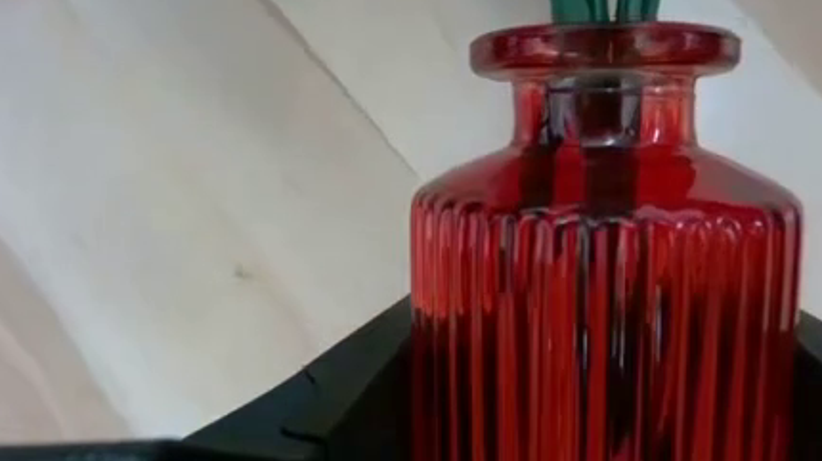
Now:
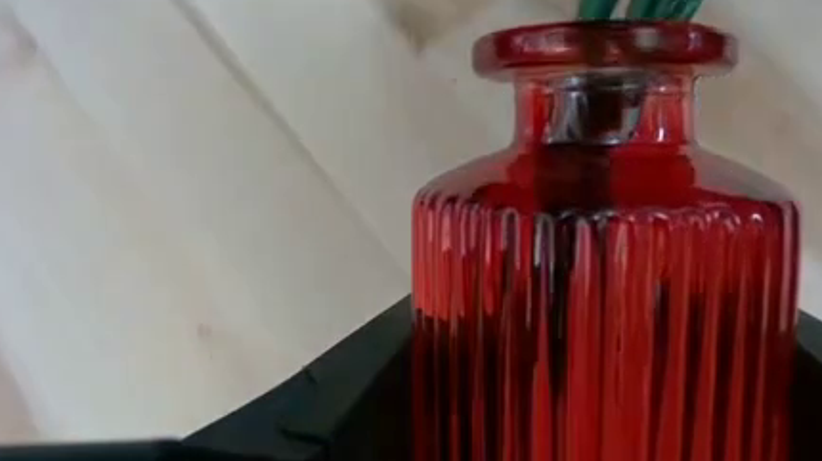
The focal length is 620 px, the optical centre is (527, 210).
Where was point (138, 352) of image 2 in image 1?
[179, 291]
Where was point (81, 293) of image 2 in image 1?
[116, 231]
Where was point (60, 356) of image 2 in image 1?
[104, 296]
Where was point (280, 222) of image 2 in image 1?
[310, 151]
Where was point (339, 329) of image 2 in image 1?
[381, 266]
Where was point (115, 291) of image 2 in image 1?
[150, 229]
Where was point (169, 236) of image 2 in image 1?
[197, 169]
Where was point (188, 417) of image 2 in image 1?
[235, 357]
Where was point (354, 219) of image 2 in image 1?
[389, 145]
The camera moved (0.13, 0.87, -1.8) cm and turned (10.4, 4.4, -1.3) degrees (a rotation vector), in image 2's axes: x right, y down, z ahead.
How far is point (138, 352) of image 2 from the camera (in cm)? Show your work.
Match in image 1: (179, 291)
Lens distortion: small
Without the rotation = (179, 291) rotated by (-10.4, -4.4, 1.3) degrees = (94, 407)
Parallax in y = 407 − 352 = 55 px
Pixels from centre = 407 − 210 = 197 px
Depth = (focal length × move down − pixels from centre × move ahead) / parallax = (620 × 0.87 − 197 × (-1.8)) / 55 = (539.4 − (-354.6)) / 55 = 894 / 55 = 16.3 cm
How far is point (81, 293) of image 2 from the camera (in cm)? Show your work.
Match in image 1: (116, 231)
Lens distortion: small
Without the rotation = (116, 231) rotated by (-10.4, -4.4, 1.3) degrees = (31, 339)
Parallax in x = 31 − 81 = -50 px
Pixels from centre = 31 − 527 = -496 px
Depth = (focal length × move right − pixels from centre × move ahead) / parallax = (620 × 0.13 − (-496) × (-1.8)) / (-50) = (80.6 − 892.8) / (-50) = -812.2 / (-50) = 16.2 cm
